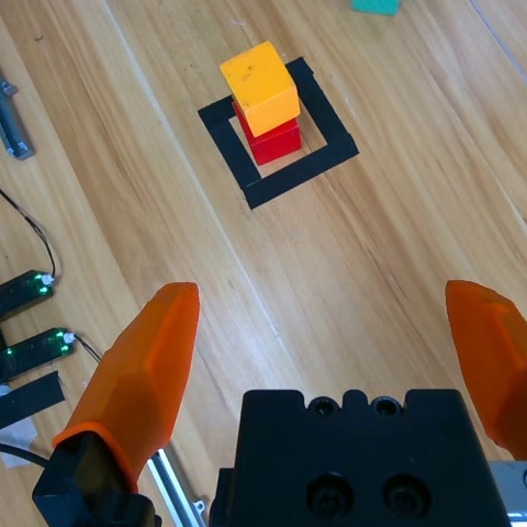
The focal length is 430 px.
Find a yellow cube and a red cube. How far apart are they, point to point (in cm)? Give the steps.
Yellow cube: at (260, 82), depth ~ 28.7 cm
Red cube: at (280, 142), depth ~ 33.8 cm
Offset in the image plane ~ 2.6 cm
Depth offset = 33.8 - 28.7 = 5.1 cm
Distance = sqrt(offset in the image plane**2 + depth offset**2) = sqrt(2.6**2 + 5.1**2) = 5.7 cm
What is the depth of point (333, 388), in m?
0.336
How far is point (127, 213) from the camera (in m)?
0.362
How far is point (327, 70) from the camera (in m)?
0.371
